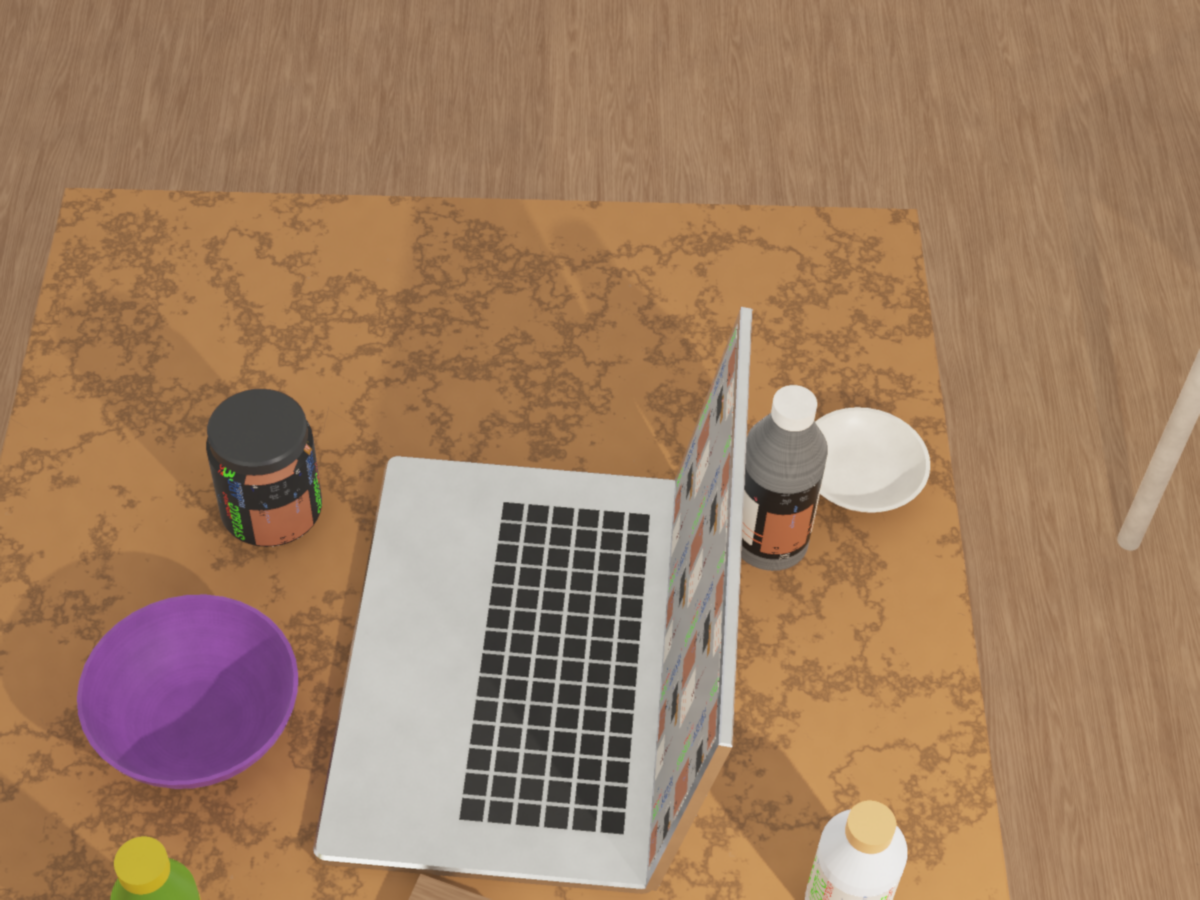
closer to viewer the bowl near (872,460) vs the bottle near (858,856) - the bottle
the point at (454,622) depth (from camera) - 1.38 meters
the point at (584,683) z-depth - 1.35 meters
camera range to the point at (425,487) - 1.45 meters
